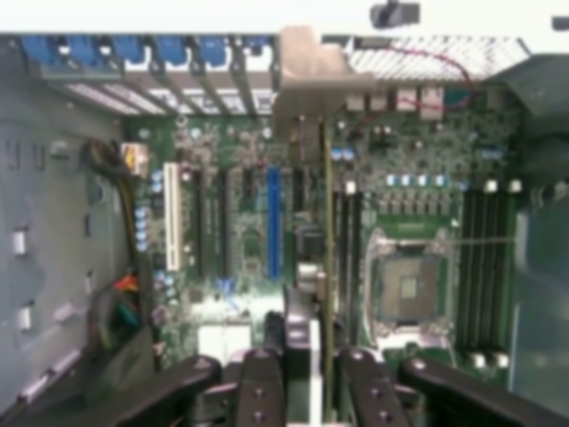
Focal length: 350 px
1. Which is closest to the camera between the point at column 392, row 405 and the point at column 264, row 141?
the point at column 392, row 405
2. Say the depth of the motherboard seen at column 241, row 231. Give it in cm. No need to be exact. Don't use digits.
twenty-nine centimetres
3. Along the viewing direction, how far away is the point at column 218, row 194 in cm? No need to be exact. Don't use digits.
twenty-nine centimetres
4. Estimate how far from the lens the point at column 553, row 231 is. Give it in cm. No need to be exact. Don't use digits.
twenty-six centimetres
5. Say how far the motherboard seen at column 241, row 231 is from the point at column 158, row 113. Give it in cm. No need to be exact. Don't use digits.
eleven centimetres
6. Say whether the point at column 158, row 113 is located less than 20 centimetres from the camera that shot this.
no
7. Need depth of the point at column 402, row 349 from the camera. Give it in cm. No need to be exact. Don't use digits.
thirty centimetres
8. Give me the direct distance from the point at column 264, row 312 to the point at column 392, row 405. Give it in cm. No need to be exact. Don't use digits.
twenty-three centimetres
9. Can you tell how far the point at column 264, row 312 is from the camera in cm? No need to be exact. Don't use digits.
thirty centimetres
